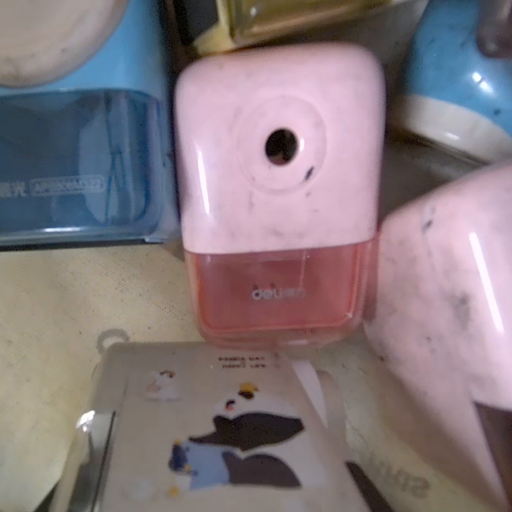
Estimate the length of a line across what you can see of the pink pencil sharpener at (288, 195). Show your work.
Actual size: about 4.9 cm
Edges: (180, 198), (378, 193)
Apparent size = sqrt((378 - 180)^2 + (198 - 193)^2) = 198 px
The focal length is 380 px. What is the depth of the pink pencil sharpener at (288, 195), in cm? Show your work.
Depth = focal length * actual size / apparent size = 380 * 4.9 / 198 = 9.4 cm
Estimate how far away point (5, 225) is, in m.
0.089
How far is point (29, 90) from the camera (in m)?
0.084
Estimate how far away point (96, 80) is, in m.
0.083
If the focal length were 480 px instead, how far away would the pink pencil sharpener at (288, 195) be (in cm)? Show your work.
Depth = focal length * actual size / apparent size = 480 * 4.9 / 198 = 11.9 cm
